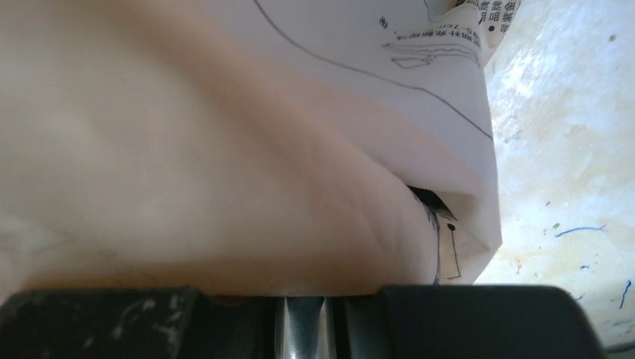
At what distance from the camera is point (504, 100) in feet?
0.439

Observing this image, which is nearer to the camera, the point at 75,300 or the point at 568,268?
the point at 75,300

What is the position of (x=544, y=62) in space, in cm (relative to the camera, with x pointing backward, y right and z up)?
(-12.1, 8.6, 4.5)

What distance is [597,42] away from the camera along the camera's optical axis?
11.3 cm

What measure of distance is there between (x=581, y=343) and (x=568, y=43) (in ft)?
0.413

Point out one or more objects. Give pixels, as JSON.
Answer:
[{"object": "bag", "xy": [225, 149]}]

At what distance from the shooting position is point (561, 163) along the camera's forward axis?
142 mm

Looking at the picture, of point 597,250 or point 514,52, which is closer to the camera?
point 514,52

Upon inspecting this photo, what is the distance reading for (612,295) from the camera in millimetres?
177

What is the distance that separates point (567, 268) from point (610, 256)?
2.0 centimetres

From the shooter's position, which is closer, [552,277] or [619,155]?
[619,155]

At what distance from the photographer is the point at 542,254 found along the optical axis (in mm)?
175

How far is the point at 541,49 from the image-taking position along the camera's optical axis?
11.9 cm

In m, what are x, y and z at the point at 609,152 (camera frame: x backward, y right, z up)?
(-0.134, 0.122, 0.012)

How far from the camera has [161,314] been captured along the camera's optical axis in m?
0.032

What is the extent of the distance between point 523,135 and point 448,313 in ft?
0.448

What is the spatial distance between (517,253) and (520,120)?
8.2 centimetres

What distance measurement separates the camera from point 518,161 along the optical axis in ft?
0.485
